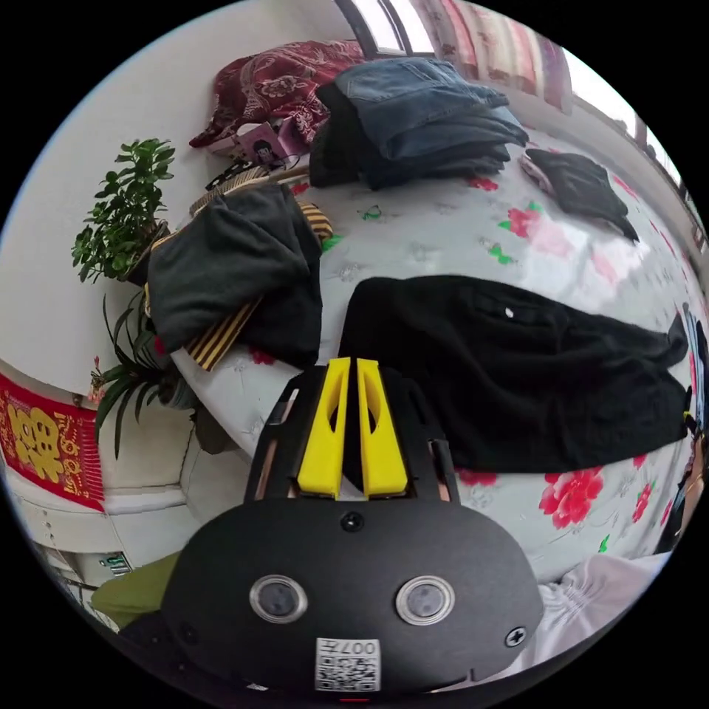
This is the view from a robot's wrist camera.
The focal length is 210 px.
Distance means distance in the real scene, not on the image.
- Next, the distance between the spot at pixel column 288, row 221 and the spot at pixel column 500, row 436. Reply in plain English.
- Measured in 3D, the distance from the spot at pixel column 288, row 221 to the spot at pixel column 500, row 436 is 37.3 centimetres.
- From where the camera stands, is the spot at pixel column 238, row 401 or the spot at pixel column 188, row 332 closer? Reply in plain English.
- In the comparison between the spot at pixel column 238, row 401 and the spot at pixel column 188, row 332, the closer to the camera is the spot at pixel column 188, row 332.
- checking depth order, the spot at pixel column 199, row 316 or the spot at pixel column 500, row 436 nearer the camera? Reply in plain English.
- In this photo, of the spot at pixel column 199, row 316 and the spot at pixel column 500, row 436, the one closer to the camera is the spot at pixel column 500, row 436.
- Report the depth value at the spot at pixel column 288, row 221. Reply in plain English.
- From the look of it, the spot at pixel column 288, row 221 is 23.6 centimetres from the camera.
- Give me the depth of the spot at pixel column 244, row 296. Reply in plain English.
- Along the camera's viewing axis, the spot at pixel column 244, row 296 is 23.7 centimetres out.
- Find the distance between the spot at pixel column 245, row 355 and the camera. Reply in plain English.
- From the look of it, the spot at pixel column 245, row 355 is 30.4 centimetres from the camera.
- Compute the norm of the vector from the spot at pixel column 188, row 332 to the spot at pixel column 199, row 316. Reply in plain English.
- Taking depth into account, the spot at pixel column 188, row 332 and the spot at pixel column 199, row 316 are 2.9 centimetres apart.
